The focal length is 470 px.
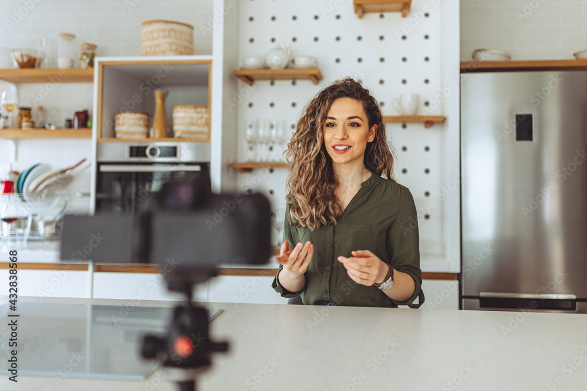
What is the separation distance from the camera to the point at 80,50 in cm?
306

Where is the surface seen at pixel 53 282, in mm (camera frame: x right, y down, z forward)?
(-1308, 477, 2576)

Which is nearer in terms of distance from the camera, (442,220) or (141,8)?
(442,220)

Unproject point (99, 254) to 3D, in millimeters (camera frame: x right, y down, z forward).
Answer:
(-147, 44, 357)

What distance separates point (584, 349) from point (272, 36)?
8.22ft

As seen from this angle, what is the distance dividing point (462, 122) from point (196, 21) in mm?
1869

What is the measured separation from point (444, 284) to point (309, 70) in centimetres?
135

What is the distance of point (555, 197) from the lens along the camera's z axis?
239 cm

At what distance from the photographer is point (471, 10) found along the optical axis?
302cm

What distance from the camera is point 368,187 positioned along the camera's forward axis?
1.63 metres

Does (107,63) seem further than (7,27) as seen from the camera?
No

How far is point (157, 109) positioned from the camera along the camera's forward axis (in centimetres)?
271

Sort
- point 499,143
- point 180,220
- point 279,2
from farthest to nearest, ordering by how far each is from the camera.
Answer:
1. point 279,2
2. point 499,143
3. point 180,220

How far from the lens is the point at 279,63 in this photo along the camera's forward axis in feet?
8.79

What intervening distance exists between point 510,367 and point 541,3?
2917mm

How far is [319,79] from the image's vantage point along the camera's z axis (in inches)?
110

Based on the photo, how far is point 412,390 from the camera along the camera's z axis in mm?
666

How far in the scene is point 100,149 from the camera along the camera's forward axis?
2658mm

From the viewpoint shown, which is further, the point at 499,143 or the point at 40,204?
the point at 40,204

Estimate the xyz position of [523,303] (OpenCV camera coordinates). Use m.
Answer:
(1.17, 0.55, 2.40)

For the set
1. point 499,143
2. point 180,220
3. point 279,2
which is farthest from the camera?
point 279,2

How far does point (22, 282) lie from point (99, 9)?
189 centimetres

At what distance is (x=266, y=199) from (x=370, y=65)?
261cm
